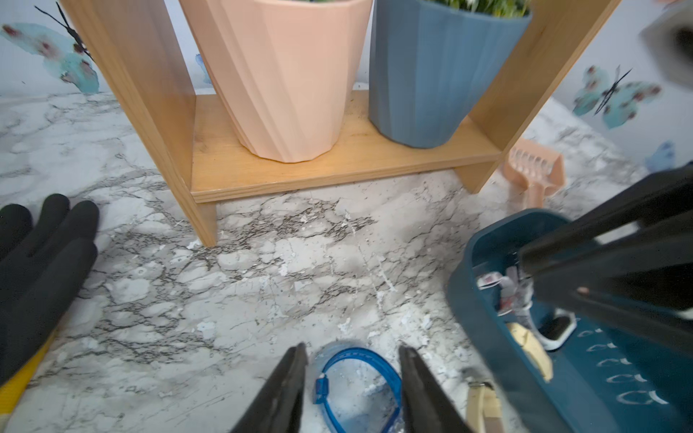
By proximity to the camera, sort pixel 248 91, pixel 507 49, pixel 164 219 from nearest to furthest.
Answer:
pixel 248 91 < pixel 507 49 < pixel 164 219

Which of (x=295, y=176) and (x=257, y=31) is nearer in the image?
(x=257, y=31)

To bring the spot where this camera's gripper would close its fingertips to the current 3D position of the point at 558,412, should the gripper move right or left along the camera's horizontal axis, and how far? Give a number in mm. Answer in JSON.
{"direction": "right", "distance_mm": 142}

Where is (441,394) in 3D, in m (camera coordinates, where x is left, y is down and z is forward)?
(-0.025, 0.044, 0.066)

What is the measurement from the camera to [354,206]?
1.050 ft

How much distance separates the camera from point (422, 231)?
31.1 cm

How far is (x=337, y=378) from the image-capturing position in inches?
8.30

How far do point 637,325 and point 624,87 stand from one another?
663mm

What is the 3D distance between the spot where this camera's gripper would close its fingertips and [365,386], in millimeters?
143

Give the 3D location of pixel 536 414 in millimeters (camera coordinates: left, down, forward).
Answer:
(-144, 140, 186)

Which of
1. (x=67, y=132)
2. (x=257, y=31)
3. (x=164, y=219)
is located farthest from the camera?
(x=67, y=132)

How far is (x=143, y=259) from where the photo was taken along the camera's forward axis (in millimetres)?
246

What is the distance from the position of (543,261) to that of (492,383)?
0.16 metres

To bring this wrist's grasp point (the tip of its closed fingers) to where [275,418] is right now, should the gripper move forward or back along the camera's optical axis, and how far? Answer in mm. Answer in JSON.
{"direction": "back", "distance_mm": 33}

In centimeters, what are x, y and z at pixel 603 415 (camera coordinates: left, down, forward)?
(-22.8, 16.4, 21.7)

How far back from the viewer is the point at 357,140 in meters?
0.27

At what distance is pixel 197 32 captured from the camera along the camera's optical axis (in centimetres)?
15.1

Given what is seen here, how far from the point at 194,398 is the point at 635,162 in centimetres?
82.4

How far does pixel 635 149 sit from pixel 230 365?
79.7 centimetres

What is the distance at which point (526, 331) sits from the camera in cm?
20.1

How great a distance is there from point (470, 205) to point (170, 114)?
35.5cm

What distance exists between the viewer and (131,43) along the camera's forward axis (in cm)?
14.3

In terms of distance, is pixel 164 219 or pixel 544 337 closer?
pixel 544 337

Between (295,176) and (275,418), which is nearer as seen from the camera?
(275,418)

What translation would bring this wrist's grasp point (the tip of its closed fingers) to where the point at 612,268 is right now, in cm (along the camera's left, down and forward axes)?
(-10.3, -3.3, 0.0)

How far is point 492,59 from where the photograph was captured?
0.660ft

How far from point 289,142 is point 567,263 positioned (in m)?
0.20
